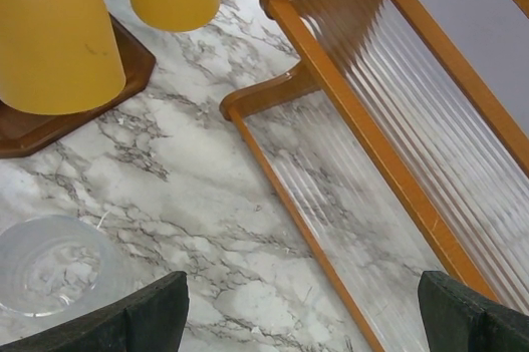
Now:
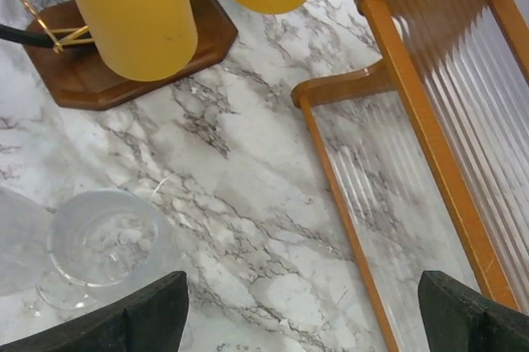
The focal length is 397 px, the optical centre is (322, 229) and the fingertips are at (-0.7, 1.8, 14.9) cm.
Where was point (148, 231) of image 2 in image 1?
[96, 260]
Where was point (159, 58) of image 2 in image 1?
[83, 82]
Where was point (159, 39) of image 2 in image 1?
[81, 55]
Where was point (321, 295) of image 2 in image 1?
[287, 296]
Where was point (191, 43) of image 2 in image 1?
[117, 64]
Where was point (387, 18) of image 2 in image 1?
[296, 19]
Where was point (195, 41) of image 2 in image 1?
[120, 63]
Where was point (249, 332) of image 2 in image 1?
[222, 347]
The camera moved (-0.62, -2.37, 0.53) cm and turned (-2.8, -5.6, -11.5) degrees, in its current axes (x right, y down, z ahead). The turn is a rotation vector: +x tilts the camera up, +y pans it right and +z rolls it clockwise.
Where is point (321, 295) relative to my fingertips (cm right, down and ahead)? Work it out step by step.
Same point in image 1: (287, 296)
Lens distortion: small
Without the rotation = (287, 296) rotated by (2.8, 5.6, 11.5) degrees = (315, 272)
Shift in y = 272 - 295 = -23 px
Pixels from centre = 272 - 229 = 43 px
Depth = (focal length * move down - pixels from centre * move ahead) / shift = (397 * (-2.37) - 43 * 0.53) / (-23) = (-940.89 - 22.79) / (-23) = -963.68 / (-23) = 41.9 cm
Right of the camera = (x - centre x) * depth / focal length = (321 - 322) * 41.9 / 397 = -0.1 cm
Down from the camera = (y - centre y) * depth / focal length = (295 - 229) * 41.9 / 397 = 7.0 cm
From the fingertips = (right, down, depth) - fingertips = (-0.1, 7.0, 41.9) - (-0.7, 1.8, 14.9) = (0.6, 5.2, 27.0) cm
If I closed now, would that point be between the fingertips? no
